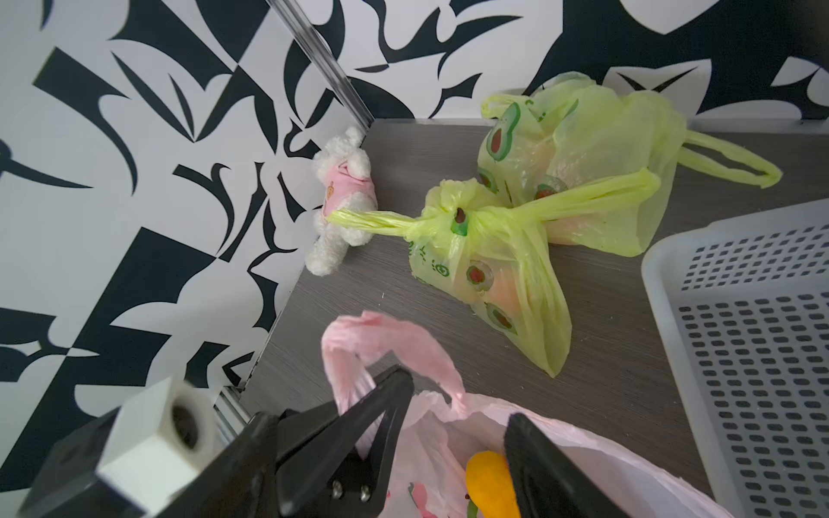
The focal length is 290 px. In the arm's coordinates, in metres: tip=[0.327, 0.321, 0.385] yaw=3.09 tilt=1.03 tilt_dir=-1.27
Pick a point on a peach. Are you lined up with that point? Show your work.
Peach: at (488, 484)
Going straight down, the gripper lands at: (538, 423)
Offset right in the picture ≈ -0.051 m
Offset up in the picture ≈ -0.056 m
Picture right, in the arm's axes = (cos(yaw), sin(yaw)) = (cos(3.09), sin(3.09)) = (-0.999, 0.052)
Picture up, in the arm's axes = (-sin(yaw), cos(yaw)) = (-0.052, -0.999)
Move = offset right * picture right + offset up * picture up = -0.051 * (-0.999, 0.052) + (-0.056) * (-0.052, -0.999) = (0.054, 0.053) m
Target = tip + move = (0.327, 0.321) + (0.054, 0.053) = (0.381, 0.374) m
Length of the move = sqrt(0.054^2 + 0.053^2) = 0.076 m
Lined up (within 0.02 m)? 0.076 >= 0.02, so no
